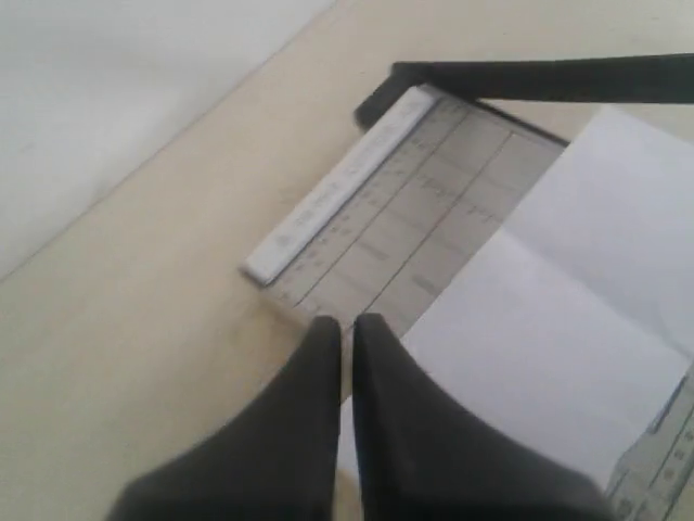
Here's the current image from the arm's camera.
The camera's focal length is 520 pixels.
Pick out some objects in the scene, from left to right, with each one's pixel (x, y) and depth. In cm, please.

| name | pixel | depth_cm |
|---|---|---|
| gray paper cutter | [387, 229] | 29.9 |
| white paper sheet | [567, 332] | 26.1 |

